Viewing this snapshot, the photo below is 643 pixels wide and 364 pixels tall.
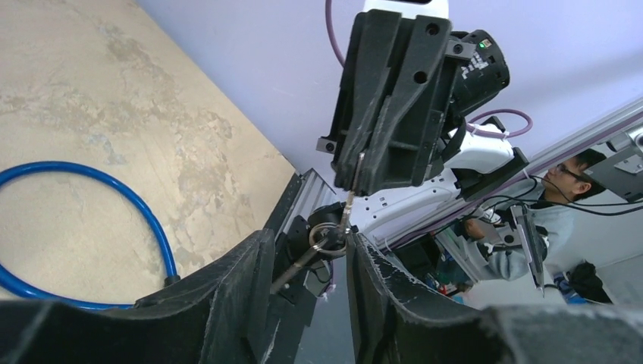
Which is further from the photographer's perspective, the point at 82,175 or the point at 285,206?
the point at 285,206

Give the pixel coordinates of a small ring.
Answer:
(327, 239)

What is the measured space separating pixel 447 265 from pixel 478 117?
0.894 metres

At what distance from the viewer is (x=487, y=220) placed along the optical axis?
0.872 meters

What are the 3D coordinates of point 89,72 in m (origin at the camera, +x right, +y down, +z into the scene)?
(-0.375, -0.178, 0.510)

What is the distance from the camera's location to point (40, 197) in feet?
1.211

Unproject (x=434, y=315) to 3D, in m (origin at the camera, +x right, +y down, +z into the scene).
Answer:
(0.021, 0.025, 0.061)

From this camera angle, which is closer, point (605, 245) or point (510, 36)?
point (510, 36)

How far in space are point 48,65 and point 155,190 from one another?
23.1 cm

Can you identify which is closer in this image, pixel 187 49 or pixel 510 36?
pixel 510 36

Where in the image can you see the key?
[349,199]

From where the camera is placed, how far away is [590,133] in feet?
2.218

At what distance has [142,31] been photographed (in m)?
0.662

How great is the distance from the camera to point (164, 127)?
569 mm

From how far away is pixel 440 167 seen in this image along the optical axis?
1.195 ft

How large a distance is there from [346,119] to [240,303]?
0.154 metres

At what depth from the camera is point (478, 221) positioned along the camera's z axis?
34.97 inches

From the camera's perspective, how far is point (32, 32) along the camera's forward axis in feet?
1.552

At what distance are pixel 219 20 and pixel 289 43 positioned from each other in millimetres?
168
